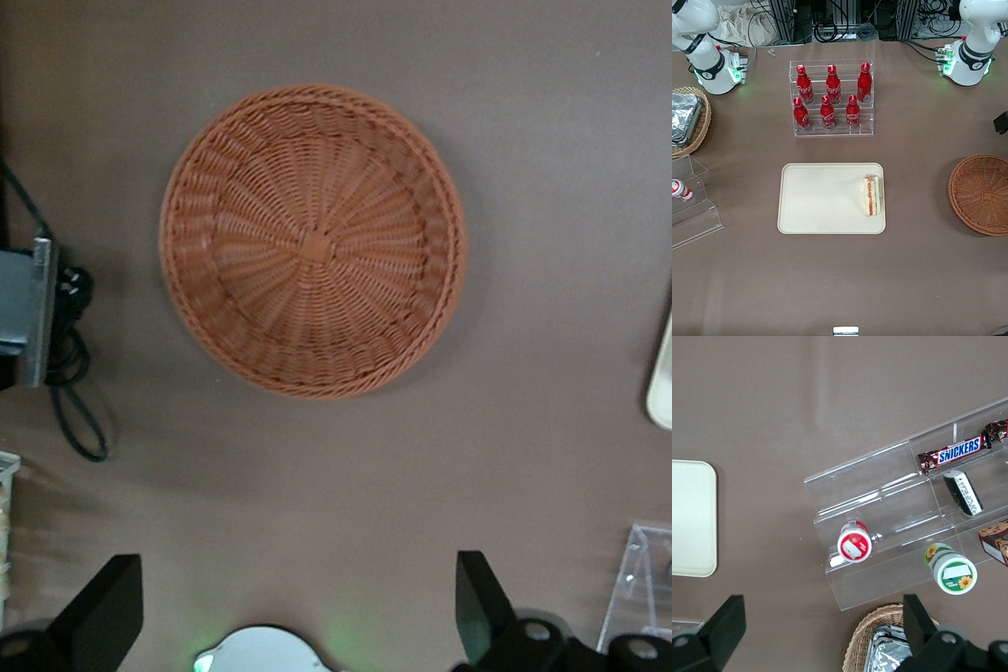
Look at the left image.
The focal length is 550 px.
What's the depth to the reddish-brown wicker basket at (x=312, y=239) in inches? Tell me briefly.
Roughly 21.8 inches.
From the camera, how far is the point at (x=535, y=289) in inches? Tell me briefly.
Approximately 21.5 inches.
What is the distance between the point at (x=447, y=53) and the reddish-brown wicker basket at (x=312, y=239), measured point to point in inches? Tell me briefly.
Just about 8.6 inches.
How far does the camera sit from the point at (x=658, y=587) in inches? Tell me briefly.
About 23.7 inches.
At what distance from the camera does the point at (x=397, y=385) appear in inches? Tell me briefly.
Depth: 23.4 inches.
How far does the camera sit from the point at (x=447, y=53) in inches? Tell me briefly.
The depth is 20.0 inches.
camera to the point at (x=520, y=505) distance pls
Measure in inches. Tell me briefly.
Around 23.8 inches.
